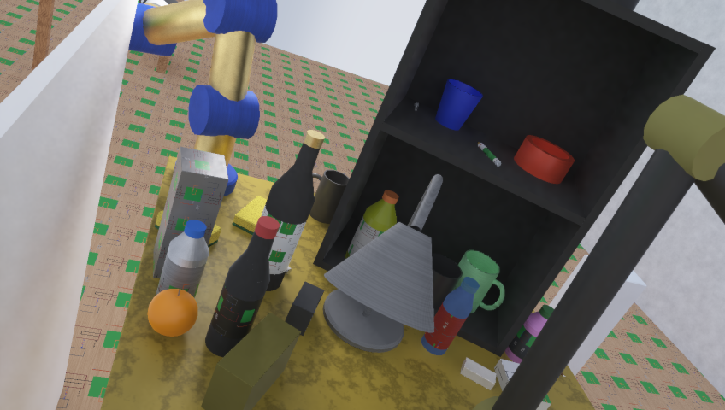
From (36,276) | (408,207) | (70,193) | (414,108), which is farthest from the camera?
(408,207)

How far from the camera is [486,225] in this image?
1230 mm

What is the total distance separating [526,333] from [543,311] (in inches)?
2.17

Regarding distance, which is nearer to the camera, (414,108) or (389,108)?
(389,108)

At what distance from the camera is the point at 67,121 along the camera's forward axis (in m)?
0.71

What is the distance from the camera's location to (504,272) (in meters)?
1.26

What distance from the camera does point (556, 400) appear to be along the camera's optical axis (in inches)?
41.17

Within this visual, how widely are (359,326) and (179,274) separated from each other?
1.062ft

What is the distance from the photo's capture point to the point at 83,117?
2.682ft

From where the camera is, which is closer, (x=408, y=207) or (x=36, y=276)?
(x=36, y=276)

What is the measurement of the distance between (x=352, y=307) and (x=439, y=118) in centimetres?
40.2

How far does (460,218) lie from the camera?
1.24 metres

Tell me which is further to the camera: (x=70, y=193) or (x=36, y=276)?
(x=70, y=193)

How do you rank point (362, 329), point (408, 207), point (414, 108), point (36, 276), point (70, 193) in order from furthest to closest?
point (408, 207) → point (414, 108) → point (362, 329) → point (70, 193) → point (36, 276)

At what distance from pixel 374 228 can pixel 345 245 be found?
126 mm

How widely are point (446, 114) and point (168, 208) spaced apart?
1.773 ft

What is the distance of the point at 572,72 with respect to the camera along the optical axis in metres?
1.07

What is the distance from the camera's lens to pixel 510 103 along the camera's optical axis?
111.8cm

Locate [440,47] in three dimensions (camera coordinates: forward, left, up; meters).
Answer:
(1.109, -0.156, 0.315)

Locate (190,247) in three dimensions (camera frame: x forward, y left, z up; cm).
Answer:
(82.6, 25.7, -6.3)

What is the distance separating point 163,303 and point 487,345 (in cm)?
62.3

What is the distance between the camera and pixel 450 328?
0.99 meters

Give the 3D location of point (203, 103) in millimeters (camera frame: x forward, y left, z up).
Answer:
(1089, 311, 199)
